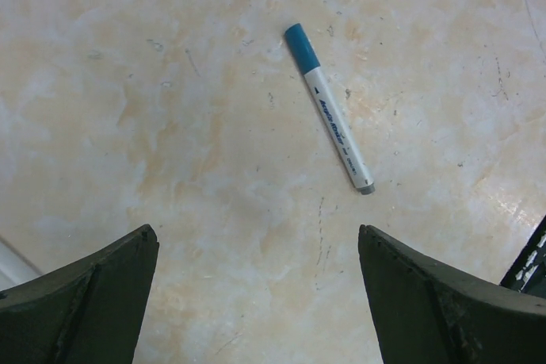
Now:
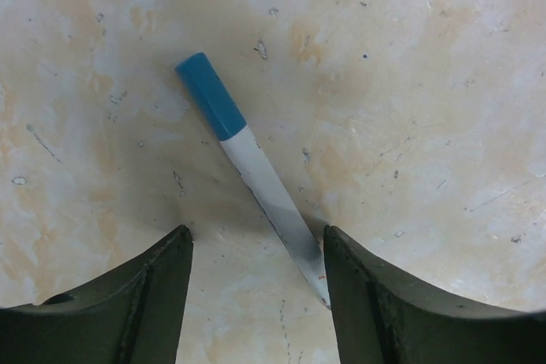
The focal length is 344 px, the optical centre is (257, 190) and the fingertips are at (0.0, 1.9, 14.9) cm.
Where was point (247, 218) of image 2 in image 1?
[308, 131]
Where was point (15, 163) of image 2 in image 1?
[168, 72]
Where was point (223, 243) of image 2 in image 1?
[290, 147]
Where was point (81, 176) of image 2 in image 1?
[209, 87]
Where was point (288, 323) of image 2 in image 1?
[324, 219]
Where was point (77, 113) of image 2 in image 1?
[220, 47]
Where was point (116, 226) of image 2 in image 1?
[223, 125]
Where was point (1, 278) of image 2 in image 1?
[121, 160]
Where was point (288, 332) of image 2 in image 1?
[323, 227]
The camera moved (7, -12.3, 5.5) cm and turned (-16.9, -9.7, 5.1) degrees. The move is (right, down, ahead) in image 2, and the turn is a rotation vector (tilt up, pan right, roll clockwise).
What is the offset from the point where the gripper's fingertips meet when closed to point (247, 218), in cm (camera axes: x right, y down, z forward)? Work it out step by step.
Same point in image 1: (308, 131)
Lens distortion: small
With the camera's turn undone = (308, 131) rotated by (16.9, 9.7, -5.1) degrees = (368, 4)
Disparity in y = 4 − 218 = -214 px
Pixels from centre = 4 − 190 = -186 px
Depth = (focal length × move down − pixels from centre × move ahead) ÷ disparity = (344 × (-12.3) − (-186) × 5.5) ÷ (-214) = (-4231.2 − (-1023)) ÷ (-214) = -3208.2 ÷ (-214) = 15.0 cm
Right of the camera = (x − centre x) × depth ÷ focal length = (247 − 257) × 15.0 ÷ 344 = -0.4 cm
Down from the camera = (y − centre y) × depth ÷ focal length = (218 − 190) × 15.0 ÷ 344 = 1.2 cm
Offset = (right, down, depth) − fingertips = (-0.4, 1.2, 15.0) − (0.0, 1.9, 14.9) = (-0.4, -0.7, 0.1) cm
Between the fingers? maybe
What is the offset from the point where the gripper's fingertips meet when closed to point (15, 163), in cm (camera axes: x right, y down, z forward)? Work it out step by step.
Same point in image 1: (168, 72)
Lens distortion: small
With the camera's turn undone = (168, 72) rotated by (16.9, 9.7, -5.1) degrees = (203, -44)
Disparity in y = -44 − 163 = -207 px
Pixels from centre = -44 − 190 = -234 px
Depth = (focal length × move down − pixels from centre × move ahead) ÷ disparity = (344 × (-12.3) − (-234) × 5.5) ÷ (-207) = (-4231.2 − (-1287)) ÷ (-207) = -2944.2 ÷ (-207) = 14.2 cm
Right of the camera = (x − centre x) × depth ÷ focal length = (15 − 257) × 14.2 ÷ 344 = -10.0 cm
Down from the camera = (y − centre y) × depth ÷ focal length = (163 − 190) × 14.2 ÷ 344 = -1.1 cm
Offset = (right, down, depth) − fingertips = (-10.0, -1.1, 14.2) − (0.0, 1.9, 14.9) = (-10.0, -3.0, -0.7) cm
Between the fingers? no
